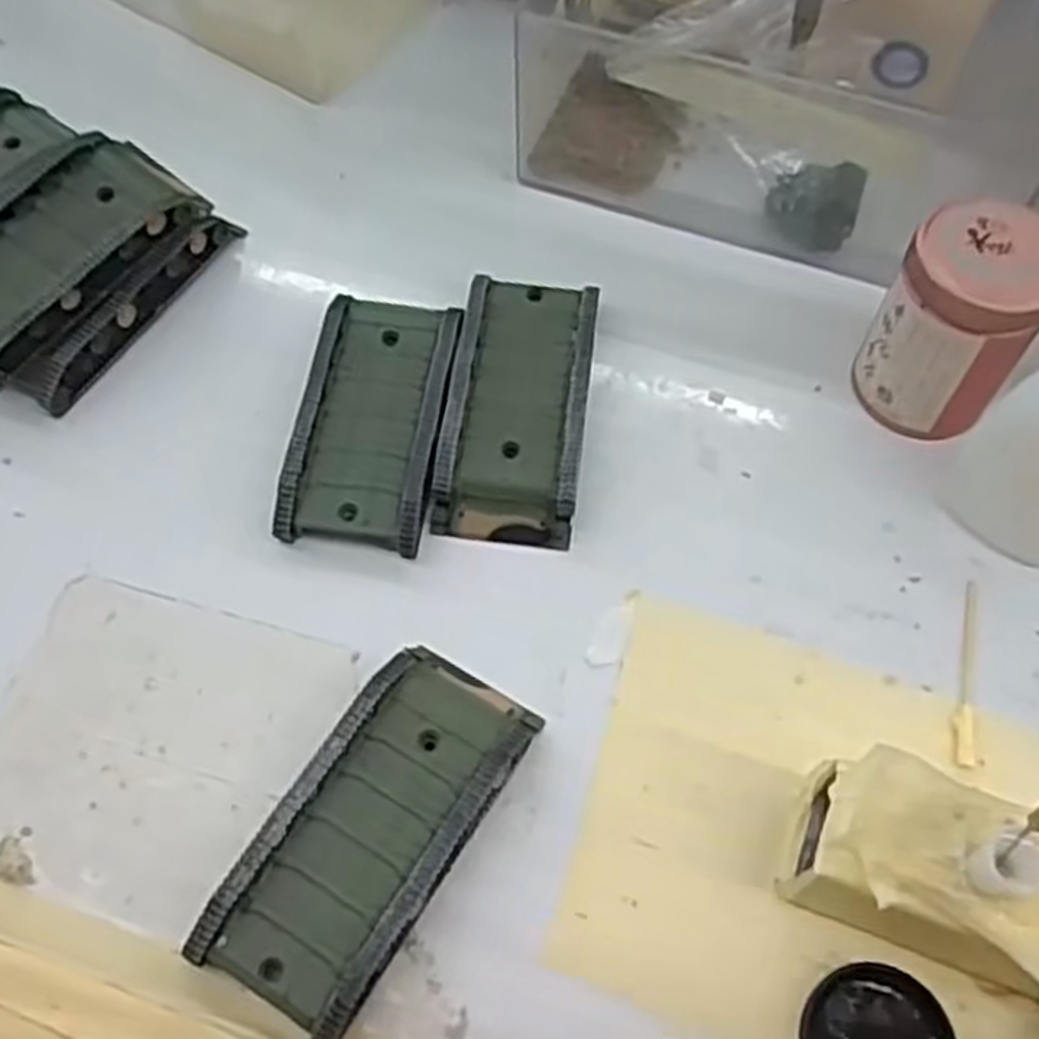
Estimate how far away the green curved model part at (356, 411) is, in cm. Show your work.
Edge pixels: (386, 302), (343, 539)
Physical size: about 7.6 cm
Apparent size = sqrt((386 - 343)^2 + (539 - 302)^2) = 241 px
Focal length: about 1040 px
Distance from the camera = focal length * physical size / apparent size = 1040 * 7.6 / 241 = 32.8 cm
